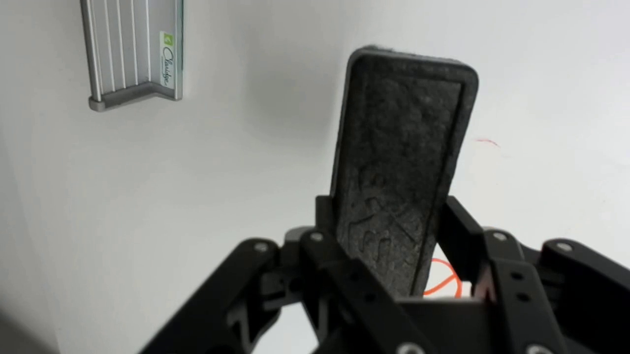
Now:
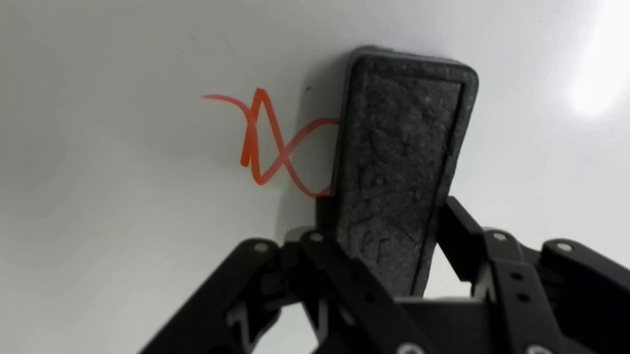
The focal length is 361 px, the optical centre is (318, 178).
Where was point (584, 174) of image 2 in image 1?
hidden
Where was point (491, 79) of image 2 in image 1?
hidden
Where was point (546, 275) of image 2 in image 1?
on the gripper
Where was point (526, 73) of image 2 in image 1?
hidden
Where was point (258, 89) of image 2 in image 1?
hidden
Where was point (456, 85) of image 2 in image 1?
moved
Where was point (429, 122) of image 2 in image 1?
moved
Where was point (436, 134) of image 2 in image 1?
moved
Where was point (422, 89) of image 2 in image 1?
moved
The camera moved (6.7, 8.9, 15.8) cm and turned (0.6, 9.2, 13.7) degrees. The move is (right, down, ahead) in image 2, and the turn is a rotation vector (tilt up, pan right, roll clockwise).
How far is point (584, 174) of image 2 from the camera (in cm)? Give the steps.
In image 1: hidden, so can't triangulate
Depth ≈ 20.7 cm
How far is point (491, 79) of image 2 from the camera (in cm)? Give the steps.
In image 1: hidden, so can't triangulate
Depth ≈ 18.4 cm
